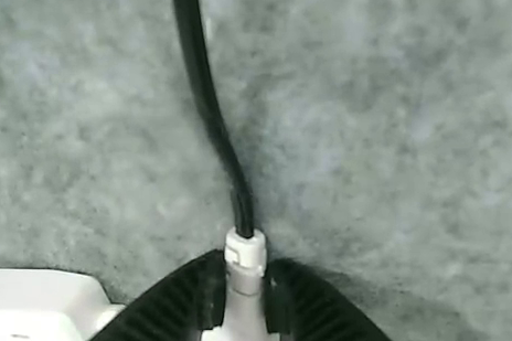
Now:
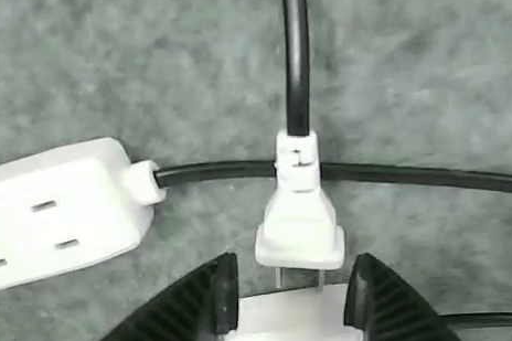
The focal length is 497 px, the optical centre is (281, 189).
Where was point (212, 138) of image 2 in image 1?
hidden
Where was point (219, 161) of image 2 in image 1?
hidden
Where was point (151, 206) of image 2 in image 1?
hidden
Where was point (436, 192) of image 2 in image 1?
out of view
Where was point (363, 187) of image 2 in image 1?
out of view
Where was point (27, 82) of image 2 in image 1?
[22, 215]
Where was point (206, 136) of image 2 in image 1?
hidden
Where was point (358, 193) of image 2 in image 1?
out of view
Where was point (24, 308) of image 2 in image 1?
out of view
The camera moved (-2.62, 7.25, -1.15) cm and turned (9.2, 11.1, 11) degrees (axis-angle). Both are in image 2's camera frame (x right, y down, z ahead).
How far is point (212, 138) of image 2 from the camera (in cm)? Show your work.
Match in image 1: hidden, so can't triangulate
Depth by eye ~ 13.2 cm
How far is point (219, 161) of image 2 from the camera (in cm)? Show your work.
Match in image 1: hidden, so can't triangulate
Depth by eye ~ 13.3 cm
